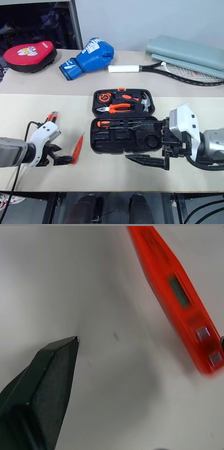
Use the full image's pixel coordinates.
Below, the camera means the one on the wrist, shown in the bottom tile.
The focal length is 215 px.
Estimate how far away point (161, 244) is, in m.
0.099
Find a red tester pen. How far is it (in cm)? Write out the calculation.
Position in the image: (177, 294)
Opposite edges: (155, 293), (186, 276)
Span in the image = √((186 - 155)² + (293 - 276)²) = 35 px
Physical span ≈ 1.7 cm
Depth = focal length · physical span / span in the image = 215 · 1.7 / 35 = 10.4 cm
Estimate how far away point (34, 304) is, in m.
0.099
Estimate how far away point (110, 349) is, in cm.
10.8
